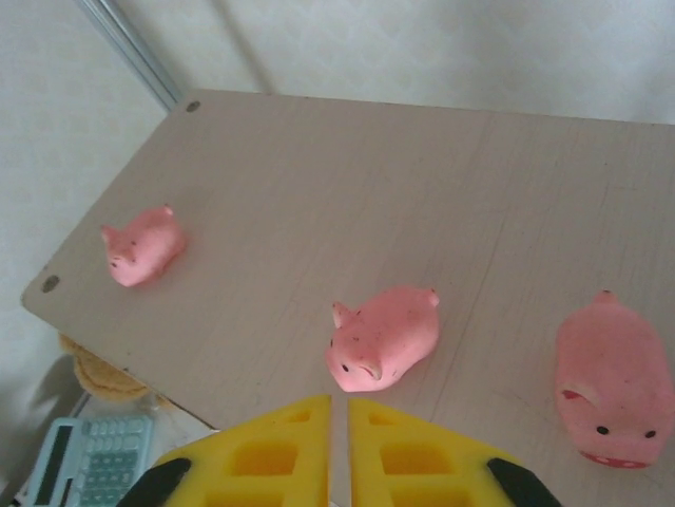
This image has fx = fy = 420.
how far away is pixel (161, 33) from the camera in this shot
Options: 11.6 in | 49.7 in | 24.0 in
24.0 in

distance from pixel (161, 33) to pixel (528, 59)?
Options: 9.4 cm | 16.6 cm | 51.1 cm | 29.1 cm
51.1 cm

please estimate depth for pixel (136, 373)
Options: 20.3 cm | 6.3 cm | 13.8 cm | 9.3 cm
20.3 cm

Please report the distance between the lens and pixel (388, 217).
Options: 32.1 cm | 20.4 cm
20.4 cm

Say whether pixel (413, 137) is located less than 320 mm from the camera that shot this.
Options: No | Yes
Yes

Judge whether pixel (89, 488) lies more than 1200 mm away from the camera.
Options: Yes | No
No

